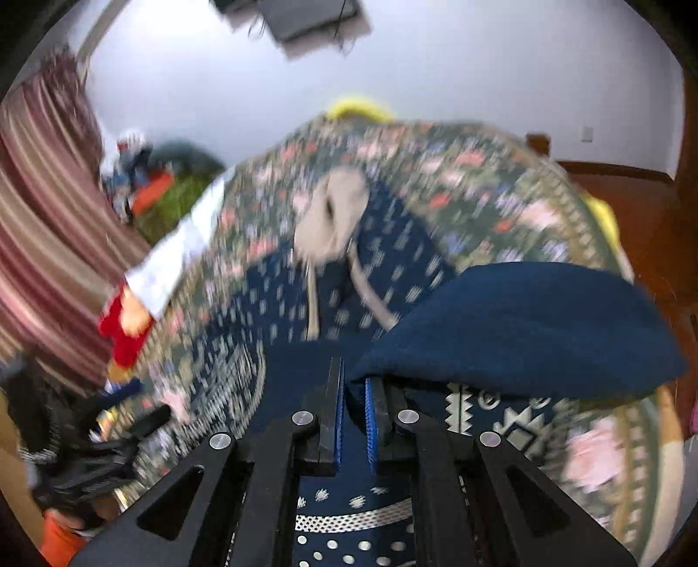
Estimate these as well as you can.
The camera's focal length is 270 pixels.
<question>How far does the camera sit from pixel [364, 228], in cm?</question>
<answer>30.1 cm</answer>
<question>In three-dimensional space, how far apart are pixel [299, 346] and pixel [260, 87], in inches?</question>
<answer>54.4 in</answer>
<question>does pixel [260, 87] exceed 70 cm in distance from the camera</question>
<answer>Yes</answer>
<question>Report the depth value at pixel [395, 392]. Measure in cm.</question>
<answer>9.0 cm</answer>
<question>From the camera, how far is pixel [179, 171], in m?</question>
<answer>1.230 m</answer>
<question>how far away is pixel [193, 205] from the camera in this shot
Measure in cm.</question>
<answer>136.5 cm</answer>
